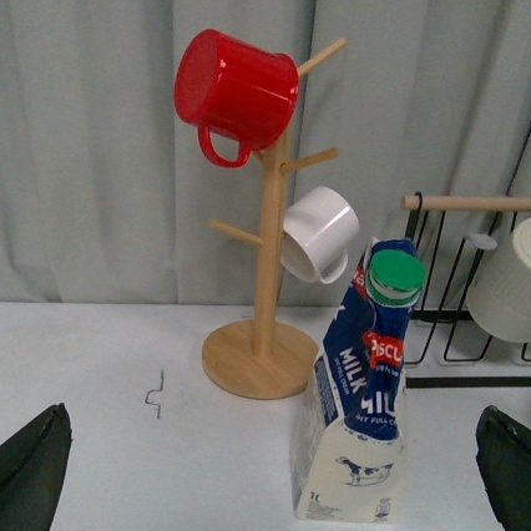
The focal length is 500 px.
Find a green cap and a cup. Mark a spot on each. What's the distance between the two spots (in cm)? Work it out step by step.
Green cap: at (398, 273), depth ≈ 26.5 cm
Cup: at (237, 91), depth ≈ 33.8 cm
Gap in the image plane ≈ 15.3 cm
Depth gap = 33.8 - 26.5 = 7.3 cm
Total distance = √(gap in the image plane² + depth gap²) = √(15.3² + 7.3²) = 17.0 cm
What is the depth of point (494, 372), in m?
0.51
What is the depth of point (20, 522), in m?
0.08
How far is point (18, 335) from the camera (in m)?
0.56
